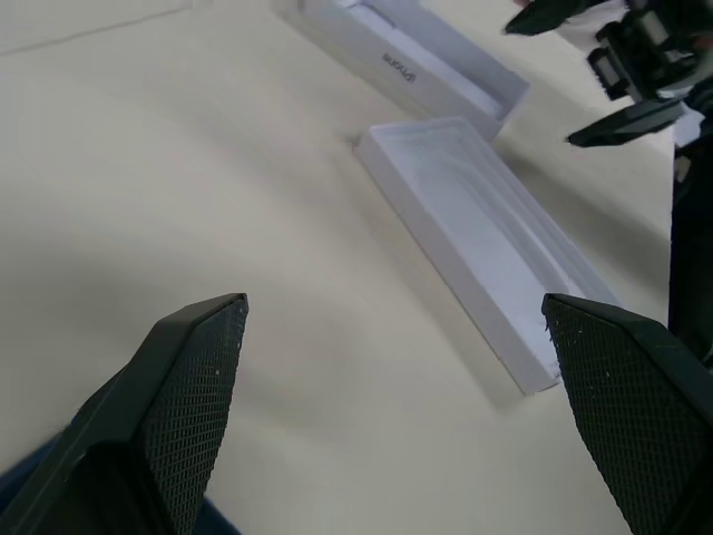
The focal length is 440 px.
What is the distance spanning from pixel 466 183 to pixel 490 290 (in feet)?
0.265

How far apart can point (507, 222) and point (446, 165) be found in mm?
53

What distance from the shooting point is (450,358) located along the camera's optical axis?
0.685ft

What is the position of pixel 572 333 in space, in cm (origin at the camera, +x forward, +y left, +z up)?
(9.0, -4.4, -1.3)

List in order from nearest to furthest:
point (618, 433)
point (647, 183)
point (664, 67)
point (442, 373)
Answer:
point (618, 433) → point (442, 373) → point (664, 67) → point (647, 183)

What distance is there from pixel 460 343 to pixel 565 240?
11.5cm

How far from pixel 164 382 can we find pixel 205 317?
0.019 m

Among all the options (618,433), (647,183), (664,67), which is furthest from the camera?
(647,183)

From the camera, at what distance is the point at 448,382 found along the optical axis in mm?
201

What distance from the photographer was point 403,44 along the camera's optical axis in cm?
36.2

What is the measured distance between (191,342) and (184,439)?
0.049 feet

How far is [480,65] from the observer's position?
0.370 metres

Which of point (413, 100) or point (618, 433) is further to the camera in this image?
point (413, 100)

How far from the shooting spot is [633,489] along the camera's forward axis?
0.069 meters

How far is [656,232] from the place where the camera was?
0.360 meters

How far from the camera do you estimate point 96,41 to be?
0.230 metres

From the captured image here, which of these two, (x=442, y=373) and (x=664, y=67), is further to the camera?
(x=664, y=67)

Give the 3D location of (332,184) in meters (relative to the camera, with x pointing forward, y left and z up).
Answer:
(0.239, 0.013, 0.046)

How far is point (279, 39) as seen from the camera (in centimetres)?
29.8

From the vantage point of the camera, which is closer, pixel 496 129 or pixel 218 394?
pixel 218 394

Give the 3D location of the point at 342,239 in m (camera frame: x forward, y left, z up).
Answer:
(0.222, 0.007, 0.015)

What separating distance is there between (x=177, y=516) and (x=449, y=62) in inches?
15.36

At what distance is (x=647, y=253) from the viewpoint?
33.4 centimetres
